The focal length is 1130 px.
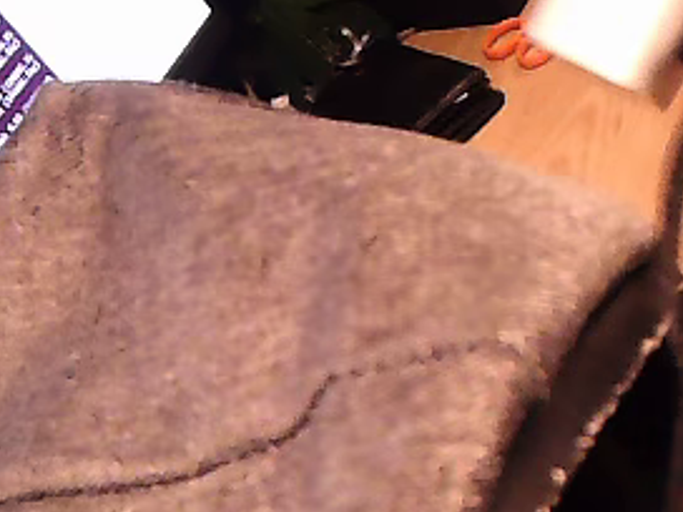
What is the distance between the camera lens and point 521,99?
0.696 metres

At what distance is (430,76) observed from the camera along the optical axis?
0.718 metres

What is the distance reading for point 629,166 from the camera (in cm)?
61.7

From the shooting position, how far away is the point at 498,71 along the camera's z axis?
72.4cm

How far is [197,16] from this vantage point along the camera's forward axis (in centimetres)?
67.9

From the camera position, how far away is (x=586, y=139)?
0.646 m

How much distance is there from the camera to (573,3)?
20.5 cm

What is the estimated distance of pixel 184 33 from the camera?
67.3 cm
